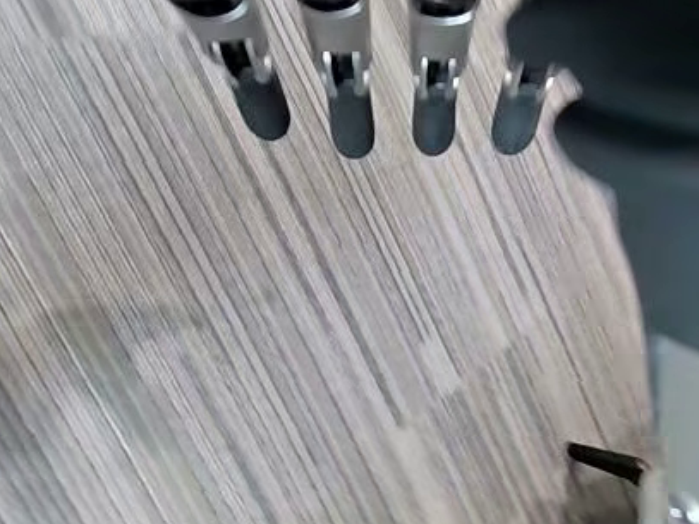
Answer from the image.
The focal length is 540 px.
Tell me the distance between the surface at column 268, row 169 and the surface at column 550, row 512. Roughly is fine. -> 56 centimetres
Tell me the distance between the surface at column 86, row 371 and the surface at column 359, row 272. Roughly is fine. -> 27 centimetres
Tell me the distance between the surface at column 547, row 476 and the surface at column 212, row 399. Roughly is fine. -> 47 centimetres
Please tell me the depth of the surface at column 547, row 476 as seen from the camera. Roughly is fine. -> 68 centimetres
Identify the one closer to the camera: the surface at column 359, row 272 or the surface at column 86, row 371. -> the surface at column 86, row 371
